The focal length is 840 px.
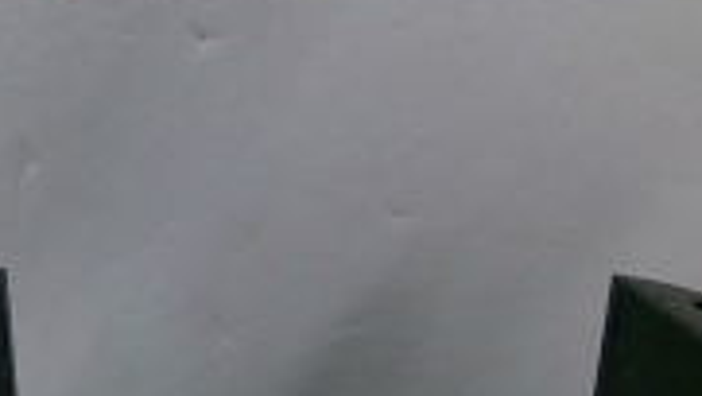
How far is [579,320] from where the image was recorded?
146 millimetres

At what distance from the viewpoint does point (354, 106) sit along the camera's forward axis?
5.50 inches

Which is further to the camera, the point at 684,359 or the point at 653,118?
the point at 653,118

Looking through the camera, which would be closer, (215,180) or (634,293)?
(634,293)

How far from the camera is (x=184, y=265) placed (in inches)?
5.60

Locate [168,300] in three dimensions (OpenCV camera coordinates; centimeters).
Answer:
(-3.2, 1.8, 14.3)

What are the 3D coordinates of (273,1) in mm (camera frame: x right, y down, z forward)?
(-13, -31, 137)

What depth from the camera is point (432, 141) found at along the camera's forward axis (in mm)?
141

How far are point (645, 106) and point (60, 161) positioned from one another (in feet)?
0.311

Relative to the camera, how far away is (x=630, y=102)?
141mm

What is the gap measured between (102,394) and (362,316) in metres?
0.049

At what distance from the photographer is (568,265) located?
0.474 feet

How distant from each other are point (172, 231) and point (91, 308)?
21mm

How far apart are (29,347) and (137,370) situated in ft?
0.067

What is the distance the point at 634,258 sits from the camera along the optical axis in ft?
0.475

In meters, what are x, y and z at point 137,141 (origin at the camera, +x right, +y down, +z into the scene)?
(-0.036, -0.009, 0.139)

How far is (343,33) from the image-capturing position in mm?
138

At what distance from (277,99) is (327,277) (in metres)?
0.031

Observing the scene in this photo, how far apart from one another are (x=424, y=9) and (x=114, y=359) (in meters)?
0.078

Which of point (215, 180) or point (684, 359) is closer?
point (684, 359)

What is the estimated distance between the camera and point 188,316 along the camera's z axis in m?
0.144
